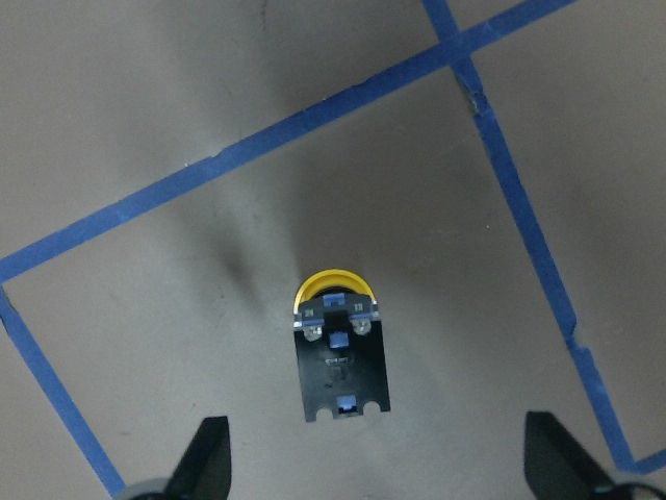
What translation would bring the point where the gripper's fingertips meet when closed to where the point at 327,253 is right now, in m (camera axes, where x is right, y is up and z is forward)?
(-0.017, 0.057, 0.069)

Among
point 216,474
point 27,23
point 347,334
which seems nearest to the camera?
point 216,474

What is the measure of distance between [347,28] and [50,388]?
8.62 inches

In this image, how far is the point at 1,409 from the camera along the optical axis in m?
0.234

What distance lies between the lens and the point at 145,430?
0.784 ft

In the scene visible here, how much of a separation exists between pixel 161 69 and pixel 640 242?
0.239 m

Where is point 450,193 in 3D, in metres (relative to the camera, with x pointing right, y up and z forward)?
(0.054, 0.028, 0.227)

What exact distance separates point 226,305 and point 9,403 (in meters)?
0.117

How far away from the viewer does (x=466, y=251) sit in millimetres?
232

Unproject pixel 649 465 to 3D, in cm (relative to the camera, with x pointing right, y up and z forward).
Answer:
(16.7, -11.3, 25.5)

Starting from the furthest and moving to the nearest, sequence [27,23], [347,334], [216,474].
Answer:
[27,23]
[347,334]
[216,474]

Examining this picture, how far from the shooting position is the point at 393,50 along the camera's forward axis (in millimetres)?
215

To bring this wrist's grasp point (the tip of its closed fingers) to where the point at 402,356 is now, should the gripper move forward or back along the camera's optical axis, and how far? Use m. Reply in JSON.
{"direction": "forward", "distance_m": 0.079}

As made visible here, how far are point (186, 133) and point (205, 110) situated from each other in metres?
0.013

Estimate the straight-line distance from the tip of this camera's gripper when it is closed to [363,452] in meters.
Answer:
0.098

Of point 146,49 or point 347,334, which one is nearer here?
point 347,334

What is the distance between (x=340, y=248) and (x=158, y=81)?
11.0 cm

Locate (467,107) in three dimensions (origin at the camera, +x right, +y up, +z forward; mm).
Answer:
(60, 66, 221)

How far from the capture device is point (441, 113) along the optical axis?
0.724 ft

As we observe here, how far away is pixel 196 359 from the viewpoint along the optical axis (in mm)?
234

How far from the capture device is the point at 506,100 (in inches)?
8.71

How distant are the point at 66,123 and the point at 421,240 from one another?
170 millimetres

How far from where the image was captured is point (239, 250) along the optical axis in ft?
0.744

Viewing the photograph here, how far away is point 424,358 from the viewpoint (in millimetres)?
240

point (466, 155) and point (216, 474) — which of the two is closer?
point (216, 474)

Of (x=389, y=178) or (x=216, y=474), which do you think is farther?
(x=389, y=178)

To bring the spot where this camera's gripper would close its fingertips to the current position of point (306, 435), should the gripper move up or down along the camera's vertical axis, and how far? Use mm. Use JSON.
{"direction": "down", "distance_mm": 35}
